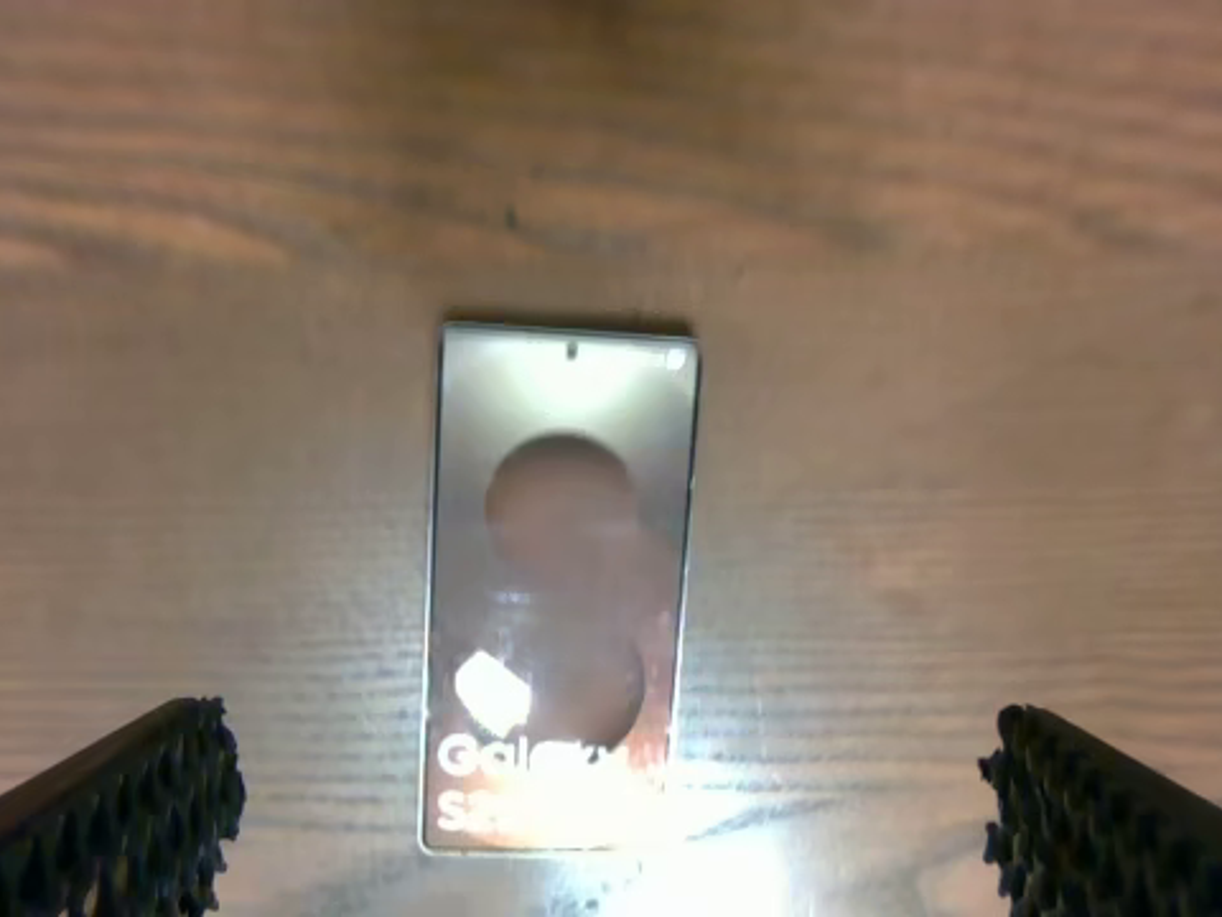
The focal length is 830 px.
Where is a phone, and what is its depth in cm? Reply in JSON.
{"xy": [566, 403], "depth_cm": 24.5}
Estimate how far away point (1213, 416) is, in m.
0.274
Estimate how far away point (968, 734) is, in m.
0.279
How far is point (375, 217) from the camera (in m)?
0.236
